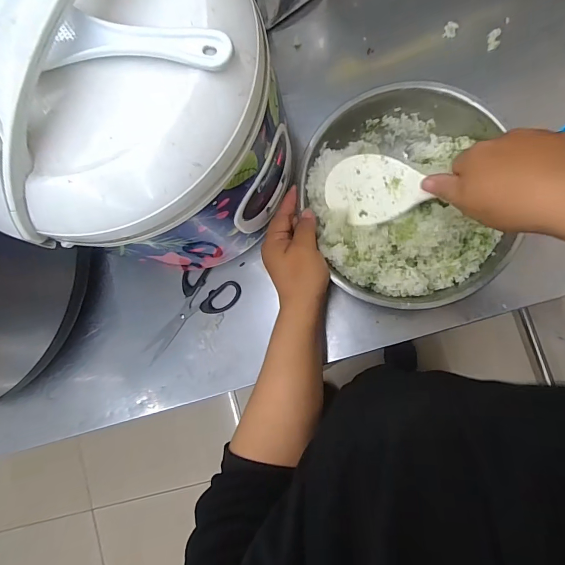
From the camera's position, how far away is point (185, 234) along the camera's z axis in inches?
12.37

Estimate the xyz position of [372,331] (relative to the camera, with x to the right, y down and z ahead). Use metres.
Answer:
(0.103, 0.056, 0.444)

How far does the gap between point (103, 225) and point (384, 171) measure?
0.248m

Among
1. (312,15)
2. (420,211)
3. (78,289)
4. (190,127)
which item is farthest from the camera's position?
(312,15)

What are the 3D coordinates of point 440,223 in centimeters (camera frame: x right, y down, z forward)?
(14.7, -5.5, 36.0)

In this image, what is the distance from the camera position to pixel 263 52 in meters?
0.279

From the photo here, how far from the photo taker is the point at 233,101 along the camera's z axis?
0.840 ft

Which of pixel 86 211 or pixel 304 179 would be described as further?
pixel 304 179

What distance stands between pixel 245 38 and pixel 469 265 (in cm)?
28.8

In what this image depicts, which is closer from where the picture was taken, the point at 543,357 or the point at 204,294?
the point at 204,294

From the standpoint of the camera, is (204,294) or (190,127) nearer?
(190,127)

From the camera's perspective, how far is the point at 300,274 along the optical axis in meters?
0.356

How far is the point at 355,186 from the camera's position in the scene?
377 mm

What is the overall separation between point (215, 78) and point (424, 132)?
27.1 centimetres

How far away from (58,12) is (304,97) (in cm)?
38.9

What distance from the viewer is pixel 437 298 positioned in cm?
38.1

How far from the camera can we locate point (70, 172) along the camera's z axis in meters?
0.250

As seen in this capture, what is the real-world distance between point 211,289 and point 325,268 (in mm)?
167

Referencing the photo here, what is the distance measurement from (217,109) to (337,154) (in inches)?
6.57

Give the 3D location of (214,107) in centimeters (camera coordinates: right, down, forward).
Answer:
(-4.4, -11.3, 25.1)

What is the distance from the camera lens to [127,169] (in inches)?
9.82

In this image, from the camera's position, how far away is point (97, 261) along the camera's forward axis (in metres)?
0.484

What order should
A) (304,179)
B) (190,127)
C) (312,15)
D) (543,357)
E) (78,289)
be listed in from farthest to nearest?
1. (543,357)
2. (312,15)
3. (78,289)
4. (304,179)
5. (190,127)
